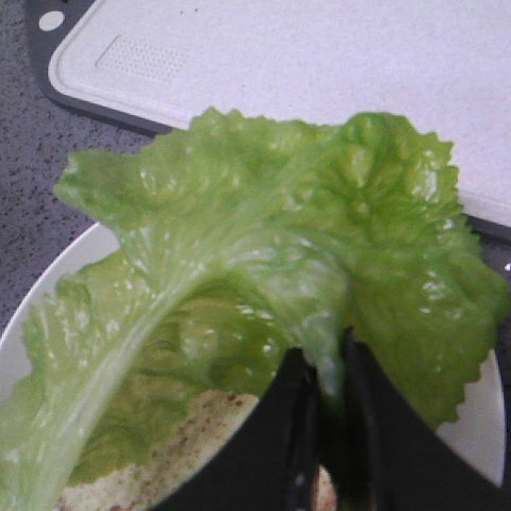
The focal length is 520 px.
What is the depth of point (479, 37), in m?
0.251
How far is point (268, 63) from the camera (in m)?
0.268
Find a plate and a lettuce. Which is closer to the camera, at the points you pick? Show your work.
Plate: at (475, 437), depth ≈ 16.4 cm
Lettuce: at (272, 234), depth ≈ 12.6 cm
Compare the depths: 12.6 < 16.4
Closer: lettuce
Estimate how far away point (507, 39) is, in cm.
24.7
